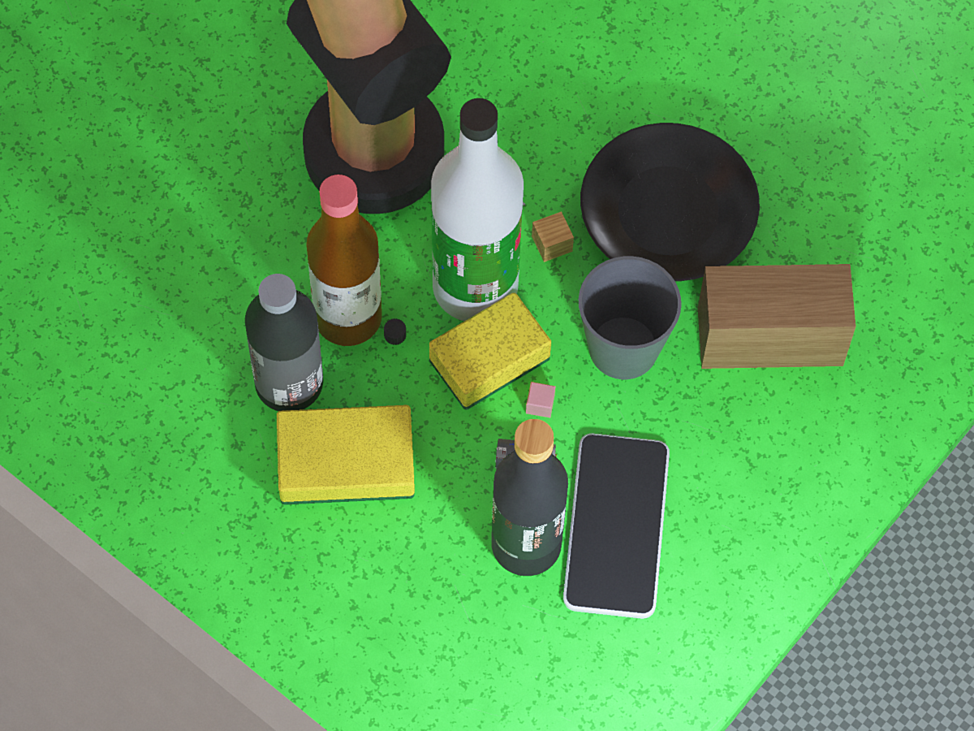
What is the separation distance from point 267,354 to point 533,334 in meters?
0.24

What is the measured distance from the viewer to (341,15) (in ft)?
7.08

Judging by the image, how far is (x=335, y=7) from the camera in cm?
214.7

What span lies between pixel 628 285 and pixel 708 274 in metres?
0.07

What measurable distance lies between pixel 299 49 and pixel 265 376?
1.203ft

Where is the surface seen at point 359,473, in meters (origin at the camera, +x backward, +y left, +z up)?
(-2.297, 0.108, -0.091)

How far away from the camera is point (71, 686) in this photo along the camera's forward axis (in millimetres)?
2069

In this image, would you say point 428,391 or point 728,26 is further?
point 728,26

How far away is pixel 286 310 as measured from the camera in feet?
7.25

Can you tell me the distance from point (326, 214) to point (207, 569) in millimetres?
328

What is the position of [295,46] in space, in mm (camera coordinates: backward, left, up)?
(-2508, 177, 294)

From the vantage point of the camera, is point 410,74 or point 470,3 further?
point 470,3

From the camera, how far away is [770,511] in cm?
232.3

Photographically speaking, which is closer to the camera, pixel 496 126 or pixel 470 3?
pixel 496 126

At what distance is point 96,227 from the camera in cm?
242.8

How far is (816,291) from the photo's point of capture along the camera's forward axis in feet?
7.61

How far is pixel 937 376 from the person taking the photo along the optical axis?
2.38 meters

